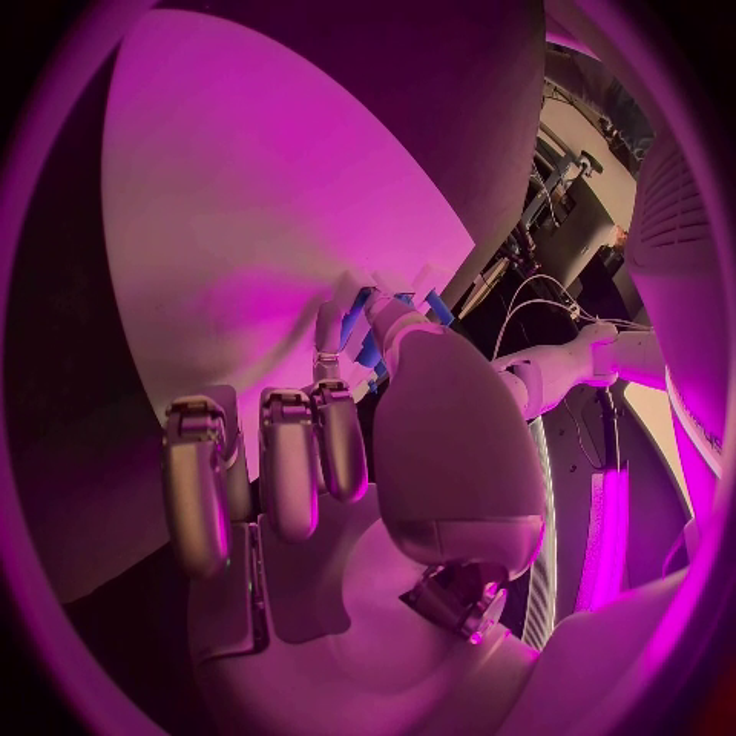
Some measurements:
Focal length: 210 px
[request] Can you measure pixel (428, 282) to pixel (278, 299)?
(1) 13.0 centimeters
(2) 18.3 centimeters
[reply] (2)
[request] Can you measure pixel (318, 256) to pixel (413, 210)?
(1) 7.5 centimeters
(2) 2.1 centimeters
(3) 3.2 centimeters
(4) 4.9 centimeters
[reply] (1)
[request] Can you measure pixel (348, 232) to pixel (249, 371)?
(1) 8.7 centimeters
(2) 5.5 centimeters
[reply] (1)
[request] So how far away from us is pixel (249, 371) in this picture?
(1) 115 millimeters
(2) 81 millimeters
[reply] (1)
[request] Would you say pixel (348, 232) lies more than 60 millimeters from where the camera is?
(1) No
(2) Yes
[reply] (2)
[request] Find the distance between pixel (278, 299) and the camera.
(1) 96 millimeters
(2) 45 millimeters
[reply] (1)
